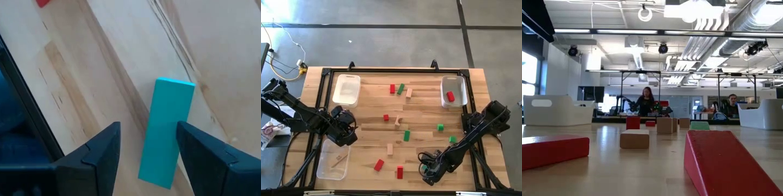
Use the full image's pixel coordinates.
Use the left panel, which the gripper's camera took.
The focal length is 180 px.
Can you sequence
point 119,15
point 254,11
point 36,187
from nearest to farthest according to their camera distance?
1. point 36,187
2. point 254,11
3. point 119,15

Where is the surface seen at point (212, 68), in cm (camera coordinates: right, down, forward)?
(5.2, -1.9, 11.0)

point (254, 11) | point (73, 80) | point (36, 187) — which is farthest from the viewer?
point (73, 80)

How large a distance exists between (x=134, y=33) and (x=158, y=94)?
4.7 cm

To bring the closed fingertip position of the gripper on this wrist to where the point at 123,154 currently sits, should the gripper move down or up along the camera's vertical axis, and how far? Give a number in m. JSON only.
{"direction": "down", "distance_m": 0.028}

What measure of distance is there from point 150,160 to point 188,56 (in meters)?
0.07

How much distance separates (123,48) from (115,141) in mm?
72

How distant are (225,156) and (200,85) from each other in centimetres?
6.1

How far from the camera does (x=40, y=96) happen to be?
16.6 cm

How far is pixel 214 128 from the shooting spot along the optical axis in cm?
11.6

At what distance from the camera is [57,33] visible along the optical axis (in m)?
0.15

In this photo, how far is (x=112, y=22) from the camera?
12.9cm

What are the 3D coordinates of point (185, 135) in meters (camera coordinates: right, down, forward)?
(0.029, 0.020, 0.093)

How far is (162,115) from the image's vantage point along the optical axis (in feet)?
0.36

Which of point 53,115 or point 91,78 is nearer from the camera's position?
point 91,78

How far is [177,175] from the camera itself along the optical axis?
0.13 meters

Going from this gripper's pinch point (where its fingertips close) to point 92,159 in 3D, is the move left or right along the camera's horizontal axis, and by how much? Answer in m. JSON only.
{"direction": "left", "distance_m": 0.027}

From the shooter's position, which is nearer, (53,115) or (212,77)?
(212,77)

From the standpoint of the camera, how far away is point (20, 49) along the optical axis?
16.5 cm

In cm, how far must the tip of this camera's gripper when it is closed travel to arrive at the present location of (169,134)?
1.2

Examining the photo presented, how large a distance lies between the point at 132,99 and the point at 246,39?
0.08 metres

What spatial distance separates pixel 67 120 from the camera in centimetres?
15.9

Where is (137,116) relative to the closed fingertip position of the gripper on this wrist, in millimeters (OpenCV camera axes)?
(-9, -4, 26)

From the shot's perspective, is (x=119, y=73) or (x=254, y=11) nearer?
(x=254, y=11)

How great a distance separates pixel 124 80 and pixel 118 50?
0.88 inches

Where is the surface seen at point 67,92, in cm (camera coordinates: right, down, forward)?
(-5.4, -0.4, 15.4)

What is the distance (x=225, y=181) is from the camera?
0.197 ft
